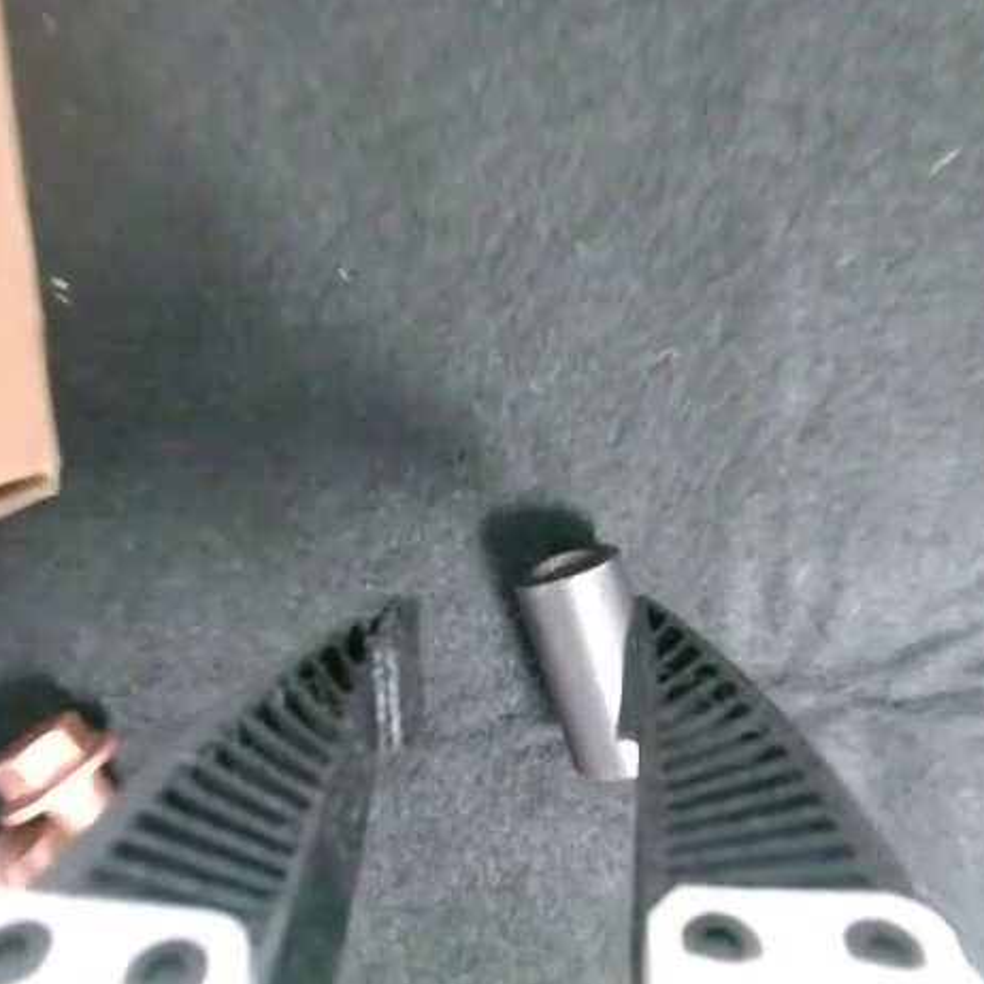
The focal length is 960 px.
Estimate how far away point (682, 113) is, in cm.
15.0
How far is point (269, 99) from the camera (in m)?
0.152
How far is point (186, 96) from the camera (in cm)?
15.3
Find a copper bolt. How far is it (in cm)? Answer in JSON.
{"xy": [50, 776], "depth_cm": 16.3}
